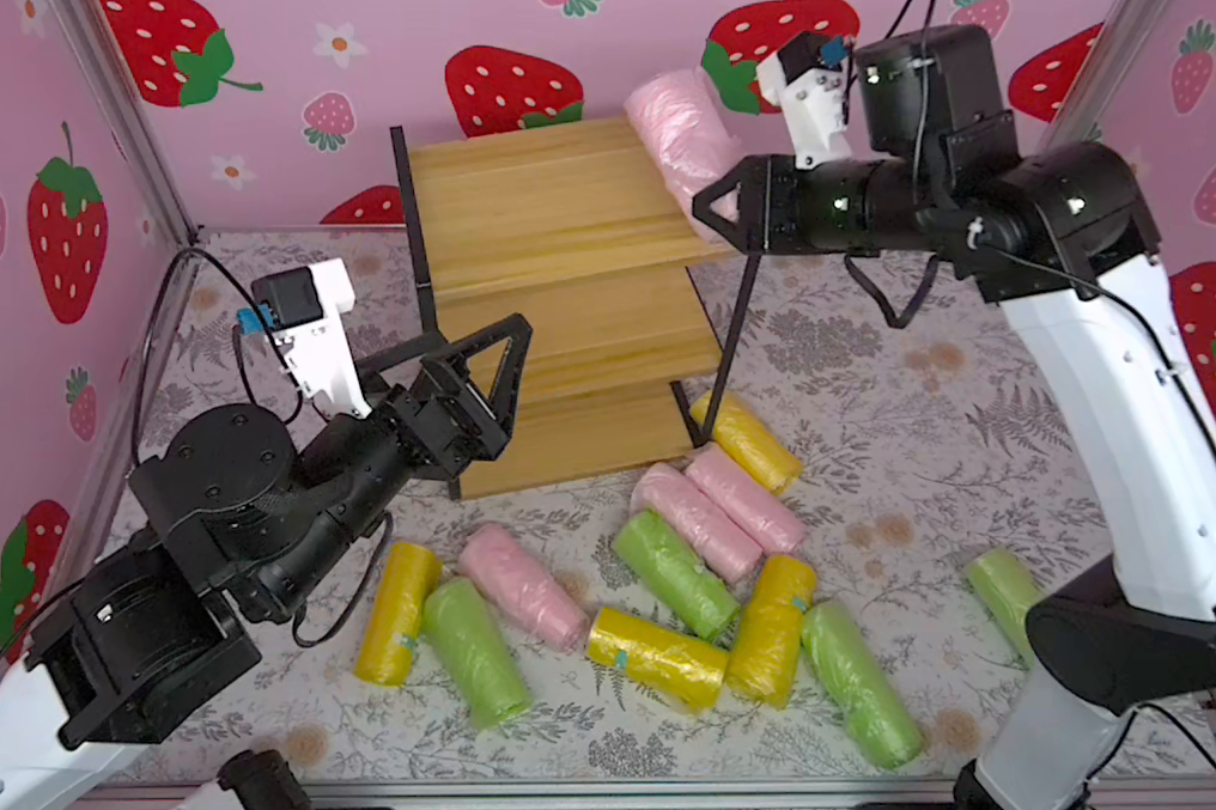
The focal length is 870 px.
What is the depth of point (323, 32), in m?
1.037
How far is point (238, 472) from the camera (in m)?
0.391
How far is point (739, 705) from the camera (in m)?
0.837
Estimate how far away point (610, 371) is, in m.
0.879
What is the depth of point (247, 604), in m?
0.461
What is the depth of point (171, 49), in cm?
105.0
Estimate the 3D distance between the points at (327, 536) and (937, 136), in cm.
39.2
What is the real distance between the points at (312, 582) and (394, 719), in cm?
44.2
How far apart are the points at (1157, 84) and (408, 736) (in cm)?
106.0
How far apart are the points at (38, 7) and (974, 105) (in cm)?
93.4
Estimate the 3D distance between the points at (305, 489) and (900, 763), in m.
0.647
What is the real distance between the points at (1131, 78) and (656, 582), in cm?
81.8
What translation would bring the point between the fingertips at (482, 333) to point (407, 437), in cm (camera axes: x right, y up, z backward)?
-3.5, -5.6, 8.3
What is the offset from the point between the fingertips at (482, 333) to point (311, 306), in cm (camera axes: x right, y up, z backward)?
-8.8, 1.7, 8.2
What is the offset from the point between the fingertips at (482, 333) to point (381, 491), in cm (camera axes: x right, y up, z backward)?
-5.0, -8.6, 8.1
